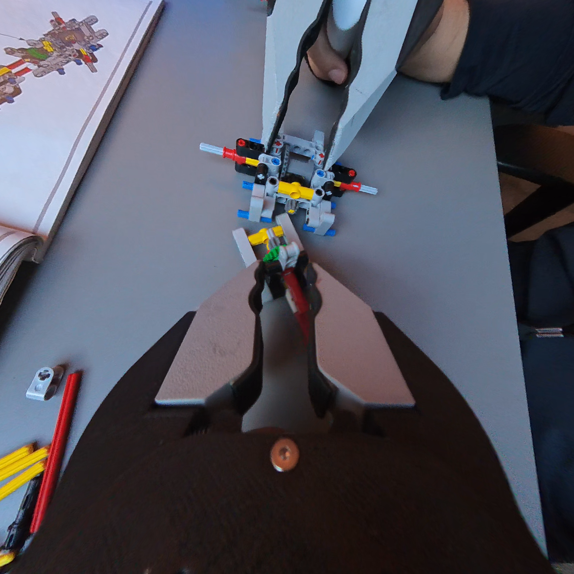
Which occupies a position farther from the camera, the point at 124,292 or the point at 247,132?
the point at 247,132

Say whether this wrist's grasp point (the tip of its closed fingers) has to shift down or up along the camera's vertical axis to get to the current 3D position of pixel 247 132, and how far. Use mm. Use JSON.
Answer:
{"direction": "up", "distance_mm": 113}

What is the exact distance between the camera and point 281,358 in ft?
0.489

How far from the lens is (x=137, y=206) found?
0.161 meters

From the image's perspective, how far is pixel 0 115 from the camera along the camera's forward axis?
0.156 m

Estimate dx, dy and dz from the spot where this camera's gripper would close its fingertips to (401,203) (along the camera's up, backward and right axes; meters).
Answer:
(0.058, -0.056, 0.099)

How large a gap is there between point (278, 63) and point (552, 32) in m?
0.296

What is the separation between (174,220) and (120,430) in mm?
137

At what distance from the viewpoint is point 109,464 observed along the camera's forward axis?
5.2 cm

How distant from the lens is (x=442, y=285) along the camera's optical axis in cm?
19.0

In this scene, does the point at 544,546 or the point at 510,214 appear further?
the point at 510,214

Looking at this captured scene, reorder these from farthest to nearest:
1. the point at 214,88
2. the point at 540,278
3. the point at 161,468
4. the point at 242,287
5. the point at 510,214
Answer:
the point at 510,214
the point at 540,278
the point at 214,88
the point at 242,287
the point at 161,468

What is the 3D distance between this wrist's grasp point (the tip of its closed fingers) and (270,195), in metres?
0.049

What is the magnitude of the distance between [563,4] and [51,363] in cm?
49.0

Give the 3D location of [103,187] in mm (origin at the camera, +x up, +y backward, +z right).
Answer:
(66, -160, -122)

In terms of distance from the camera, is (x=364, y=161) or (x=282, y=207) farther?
(x=364, y=161)

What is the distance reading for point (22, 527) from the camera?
0.335 feet

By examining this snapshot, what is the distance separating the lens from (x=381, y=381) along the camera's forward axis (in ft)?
0.226

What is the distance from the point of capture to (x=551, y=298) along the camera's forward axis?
0.711ft

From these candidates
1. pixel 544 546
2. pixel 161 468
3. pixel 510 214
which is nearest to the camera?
pixel 161 468

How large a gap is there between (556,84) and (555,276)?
0.213m

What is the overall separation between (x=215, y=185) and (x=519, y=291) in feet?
0.981

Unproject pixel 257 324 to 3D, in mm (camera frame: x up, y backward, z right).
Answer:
(-14, -90, -11)

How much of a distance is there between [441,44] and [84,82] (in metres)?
0.313

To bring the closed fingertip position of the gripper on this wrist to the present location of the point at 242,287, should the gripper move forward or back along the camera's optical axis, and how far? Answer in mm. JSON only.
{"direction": "back", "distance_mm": 44}

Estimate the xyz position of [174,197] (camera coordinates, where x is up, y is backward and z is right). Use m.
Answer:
(0.062, -0.168, -0.079)

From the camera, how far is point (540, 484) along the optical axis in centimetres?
20.7
